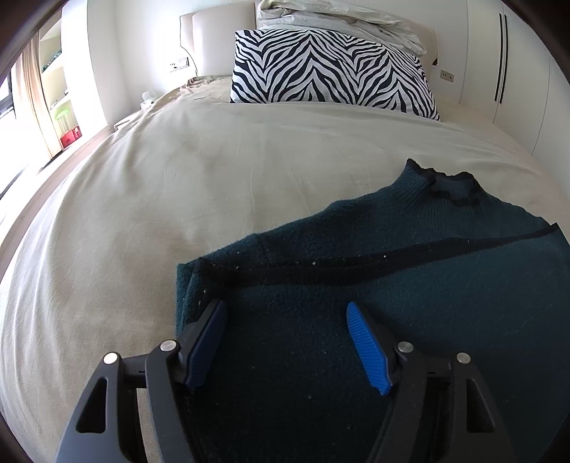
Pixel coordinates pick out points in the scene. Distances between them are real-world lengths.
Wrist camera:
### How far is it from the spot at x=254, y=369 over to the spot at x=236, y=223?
4.1 in.

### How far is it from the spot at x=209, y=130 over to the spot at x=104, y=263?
10.6 in.

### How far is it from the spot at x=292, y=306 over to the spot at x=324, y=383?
1.6 in.

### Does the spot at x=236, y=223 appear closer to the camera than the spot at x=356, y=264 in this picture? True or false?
False.

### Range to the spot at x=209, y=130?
12.1 in.

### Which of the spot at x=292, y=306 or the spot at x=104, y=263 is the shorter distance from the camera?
The spot at x=292, y=306.

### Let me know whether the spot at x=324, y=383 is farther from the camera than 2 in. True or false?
True.

